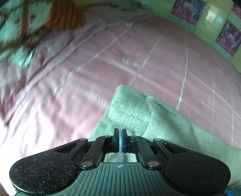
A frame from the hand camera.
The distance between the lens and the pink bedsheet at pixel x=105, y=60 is 34.1 cm.
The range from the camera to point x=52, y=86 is 25.9 cm.
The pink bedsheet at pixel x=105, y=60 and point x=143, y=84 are 14.5 cm apart.
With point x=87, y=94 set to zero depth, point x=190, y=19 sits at 72.0 cm.
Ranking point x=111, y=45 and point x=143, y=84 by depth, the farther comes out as point x=111, y=45.
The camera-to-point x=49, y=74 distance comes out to 27.8 cm.
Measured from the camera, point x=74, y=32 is 37.2 cm away.
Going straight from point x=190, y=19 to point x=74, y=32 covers 157.0 cm.
